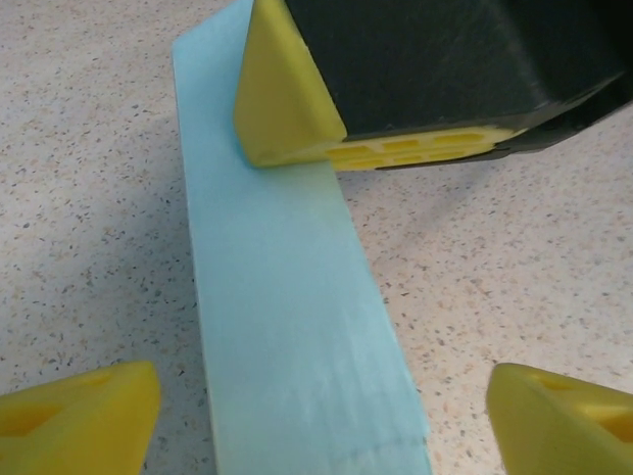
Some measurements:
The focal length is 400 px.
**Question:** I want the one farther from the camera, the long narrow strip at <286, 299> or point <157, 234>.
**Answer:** It's point <157, 234>.

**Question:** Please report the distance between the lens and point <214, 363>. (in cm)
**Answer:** Looks like 8.1 centimetres.

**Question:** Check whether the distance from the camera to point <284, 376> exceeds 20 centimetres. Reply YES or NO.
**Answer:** NO

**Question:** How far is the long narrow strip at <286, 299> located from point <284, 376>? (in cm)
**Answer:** Best guess: 1.6 centimetres.

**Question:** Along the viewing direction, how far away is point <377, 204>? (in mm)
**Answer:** Estimated at 248 millimetres.

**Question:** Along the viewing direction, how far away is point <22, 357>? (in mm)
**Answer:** Maybe 183 millimetres.

